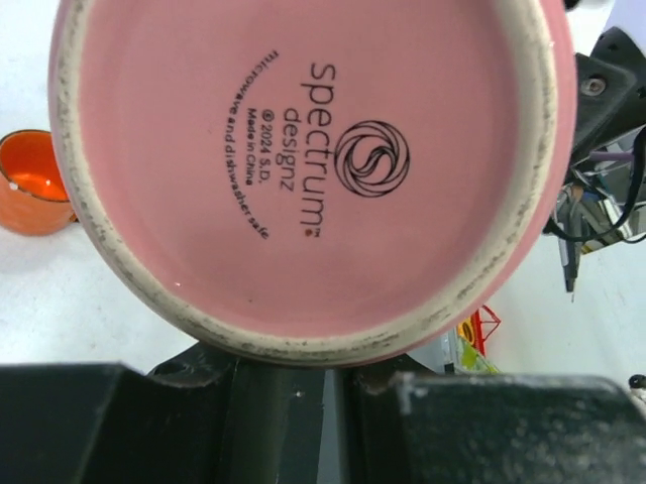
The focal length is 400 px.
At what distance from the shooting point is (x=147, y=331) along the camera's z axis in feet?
1.587

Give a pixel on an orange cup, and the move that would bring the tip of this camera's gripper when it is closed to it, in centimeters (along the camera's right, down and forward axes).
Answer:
(35, 182), offset (-33.1, -9.3, 31.3)

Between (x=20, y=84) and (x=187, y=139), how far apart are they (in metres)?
0.594

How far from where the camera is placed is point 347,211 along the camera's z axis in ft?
0.242

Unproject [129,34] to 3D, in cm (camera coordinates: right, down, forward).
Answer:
(-3.4, -3.8, 7.0)

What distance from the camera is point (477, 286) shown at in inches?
2.76

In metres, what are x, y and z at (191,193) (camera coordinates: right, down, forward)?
(-0.025, -0.010, 0.076)

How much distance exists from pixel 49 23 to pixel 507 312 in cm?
271.4

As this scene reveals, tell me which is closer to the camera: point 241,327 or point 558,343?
point 241,327

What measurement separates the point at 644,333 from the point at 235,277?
2676mm

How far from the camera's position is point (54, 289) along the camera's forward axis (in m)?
0.431

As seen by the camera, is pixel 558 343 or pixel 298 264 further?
pixel 558 343

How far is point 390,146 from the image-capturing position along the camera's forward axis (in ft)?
0.229

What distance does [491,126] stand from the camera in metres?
0.067

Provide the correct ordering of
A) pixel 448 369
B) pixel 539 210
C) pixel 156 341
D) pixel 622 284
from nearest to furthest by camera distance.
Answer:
pixel 539 210
pixel 156 341
pixel 448 369
pixel 622 284

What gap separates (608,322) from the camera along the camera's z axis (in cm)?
220.1

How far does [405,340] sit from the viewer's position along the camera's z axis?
7.4 centimetres

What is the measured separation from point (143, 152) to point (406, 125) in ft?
0.161
